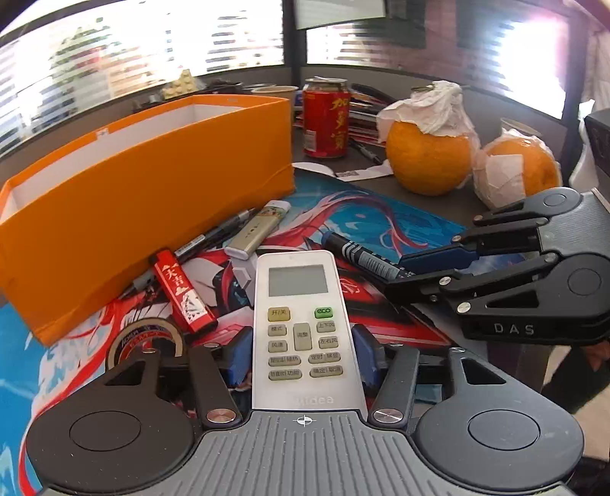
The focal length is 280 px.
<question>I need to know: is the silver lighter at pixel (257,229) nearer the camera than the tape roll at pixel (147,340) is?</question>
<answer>no</answer>
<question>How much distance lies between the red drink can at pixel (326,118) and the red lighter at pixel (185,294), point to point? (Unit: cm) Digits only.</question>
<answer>28.4</answer>
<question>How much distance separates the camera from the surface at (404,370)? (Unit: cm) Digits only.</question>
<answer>8.0</answer>
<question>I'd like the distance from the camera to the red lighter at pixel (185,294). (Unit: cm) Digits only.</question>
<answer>17.6</answer>
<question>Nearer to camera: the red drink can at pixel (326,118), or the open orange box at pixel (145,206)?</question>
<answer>open orange box</answer>
